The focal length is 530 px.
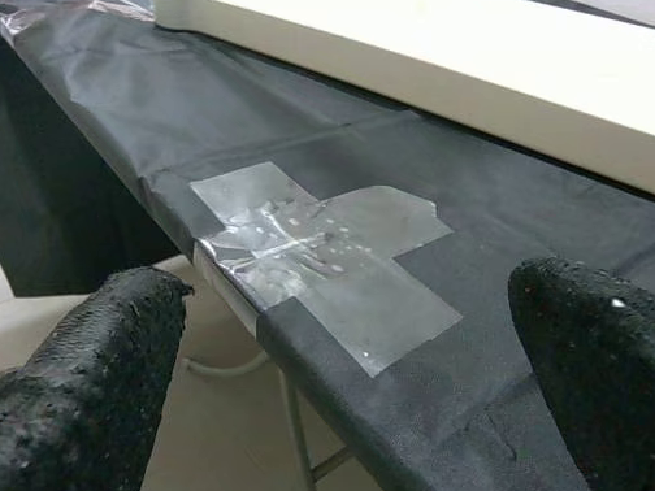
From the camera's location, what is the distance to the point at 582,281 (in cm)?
8.5

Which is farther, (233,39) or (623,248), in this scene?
(233,39)

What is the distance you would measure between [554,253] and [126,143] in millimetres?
256

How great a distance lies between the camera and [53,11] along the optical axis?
1.728 ft

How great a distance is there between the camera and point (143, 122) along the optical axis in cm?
35.2

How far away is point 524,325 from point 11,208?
88.9cm

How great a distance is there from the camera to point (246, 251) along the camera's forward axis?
0.821 feet

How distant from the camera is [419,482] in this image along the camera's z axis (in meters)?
0.167

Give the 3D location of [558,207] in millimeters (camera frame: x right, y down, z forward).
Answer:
(135, -23, 314)

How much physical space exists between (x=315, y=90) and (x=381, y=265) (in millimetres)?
229

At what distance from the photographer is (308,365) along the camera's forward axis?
0.670 ft

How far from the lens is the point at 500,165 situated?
1.157 feet

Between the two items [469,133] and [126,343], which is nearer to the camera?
[126,343]

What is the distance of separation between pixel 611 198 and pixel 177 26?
43.1 centimetres

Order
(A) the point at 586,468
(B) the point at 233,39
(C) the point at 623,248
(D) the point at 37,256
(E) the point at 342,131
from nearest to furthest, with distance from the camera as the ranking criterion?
(A) the point at 586,468 < (C) the point at 623,248 < (E) the point at 342,131 < (B) the point at 233,39 < (D) the point at 37,256

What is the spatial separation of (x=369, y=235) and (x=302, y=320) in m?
0.072

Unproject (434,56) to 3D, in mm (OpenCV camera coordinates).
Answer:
(83, -147, 410)

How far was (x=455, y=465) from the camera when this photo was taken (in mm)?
166

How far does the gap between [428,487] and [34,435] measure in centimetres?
13.7

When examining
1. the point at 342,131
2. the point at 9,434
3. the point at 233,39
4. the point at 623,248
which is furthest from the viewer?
the point at 233,39

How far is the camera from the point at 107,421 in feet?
0.219

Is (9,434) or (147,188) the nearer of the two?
(9,434)

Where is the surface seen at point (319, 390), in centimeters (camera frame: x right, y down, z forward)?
(-0.3, 5.4, 19.8)
